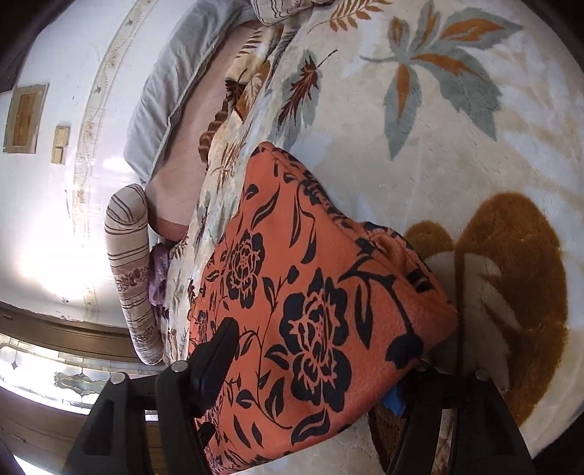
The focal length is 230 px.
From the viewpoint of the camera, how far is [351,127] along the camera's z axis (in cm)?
15.8

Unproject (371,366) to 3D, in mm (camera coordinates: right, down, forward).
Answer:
(30, 48, 72)

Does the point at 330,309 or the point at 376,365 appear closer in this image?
the point at 376,365

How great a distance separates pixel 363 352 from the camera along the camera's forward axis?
0.078 meters

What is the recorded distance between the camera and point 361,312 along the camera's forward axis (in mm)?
85

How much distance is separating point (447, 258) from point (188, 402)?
119mm

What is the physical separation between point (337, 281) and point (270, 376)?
84mm

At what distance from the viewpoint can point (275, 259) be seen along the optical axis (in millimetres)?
163

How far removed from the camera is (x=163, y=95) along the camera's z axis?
418 millimetres

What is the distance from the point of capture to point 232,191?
0.373 meters

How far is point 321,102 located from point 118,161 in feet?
3.038

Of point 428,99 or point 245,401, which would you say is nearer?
point 428,99

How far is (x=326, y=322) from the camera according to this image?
10.2cm

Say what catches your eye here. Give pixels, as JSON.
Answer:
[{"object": "pale wall", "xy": [51, 220]}]

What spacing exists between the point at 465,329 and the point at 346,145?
5.65 inches

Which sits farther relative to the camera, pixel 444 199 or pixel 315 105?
pixel 315 105

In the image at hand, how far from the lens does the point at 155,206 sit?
0.634 metres

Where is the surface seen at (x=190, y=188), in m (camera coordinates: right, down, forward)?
(-0.295, -0.149, 0.614)
